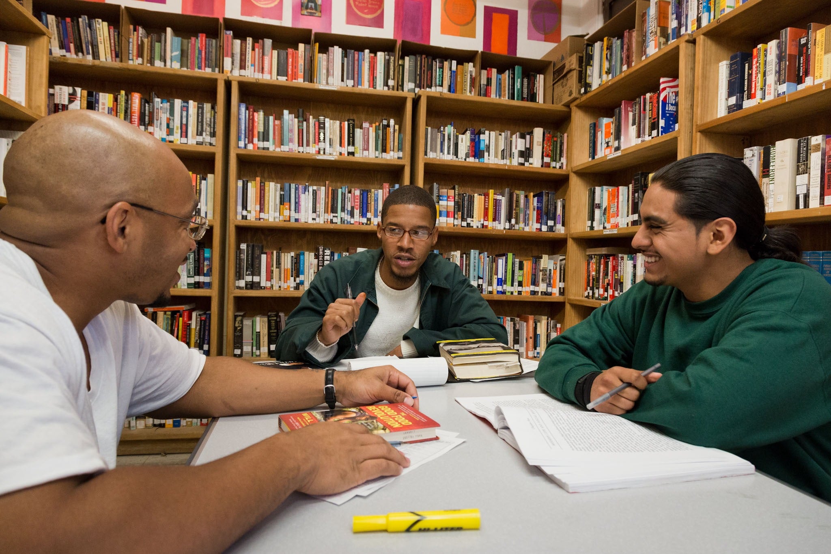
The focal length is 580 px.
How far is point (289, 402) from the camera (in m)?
0.881
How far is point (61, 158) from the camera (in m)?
0.613
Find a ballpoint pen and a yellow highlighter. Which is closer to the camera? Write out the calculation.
Ballpoint pen: pixel (618, 389), depth ~ 84.6 cm
Yellow highlighter: pixel (419, 522), depth ~ 54.1 cm
Compare the depths: 54.1 < 84.6
Answer: yellow highlighter
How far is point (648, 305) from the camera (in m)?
1.086
